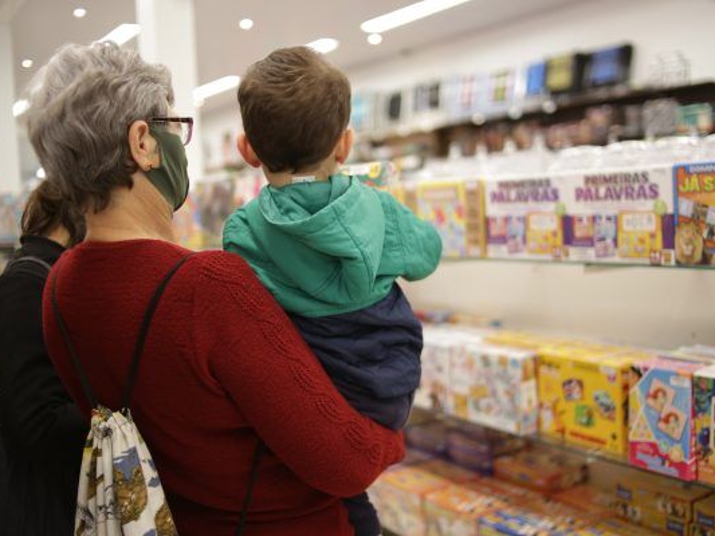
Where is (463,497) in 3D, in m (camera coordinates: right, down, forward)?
(0.36, 0.78, 2.33)

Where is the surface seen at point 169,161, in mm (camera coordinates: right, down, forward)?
(-275, -156, 1015)

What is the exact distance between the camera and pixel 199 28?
3019 millimetres

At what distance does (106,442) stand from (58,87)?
0.50m

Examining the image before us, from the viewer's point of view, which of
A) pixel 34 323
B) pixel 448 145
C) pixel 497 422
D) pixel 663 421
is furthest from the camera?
pixel 448 145

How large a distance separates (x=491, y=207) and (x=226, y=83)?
121 cm

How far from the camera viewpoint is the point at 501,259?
7.05 feet

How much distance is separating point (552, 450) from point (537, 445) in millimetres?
64

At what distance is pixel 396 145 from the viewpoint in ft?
26.8

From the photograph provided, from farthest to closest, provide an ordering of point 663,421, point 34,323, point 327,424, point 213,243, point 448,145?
1. point 448,145
2. point 213,243
3. point 663,421
4. point 34,323
5. point 327,424

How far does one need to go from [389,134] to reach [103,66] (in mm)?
7093

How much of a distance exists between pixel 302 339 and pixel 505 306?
6.19 feet

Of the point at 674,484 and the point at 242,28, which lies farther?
the point at 242,28

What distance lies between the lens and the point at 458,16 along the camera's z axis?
224 inches

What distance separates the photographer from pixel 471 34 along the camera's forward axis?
6984 mm

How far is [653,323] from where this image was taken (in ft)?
7.49

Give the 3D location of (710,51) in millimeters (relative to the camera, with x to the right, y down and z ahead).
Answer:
(2798, -1718, 5451)

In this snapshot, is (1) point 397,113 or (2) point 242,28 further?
(1) point 397,113

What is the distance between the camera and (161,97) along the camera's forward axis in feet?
3.29

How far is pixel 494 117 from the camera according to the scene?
6.76 m

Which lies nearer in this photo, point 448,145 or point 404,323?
point 404,323

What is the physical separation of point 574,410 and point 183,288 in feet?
4.60

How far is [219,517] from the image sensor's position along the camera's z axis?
41.9 inches
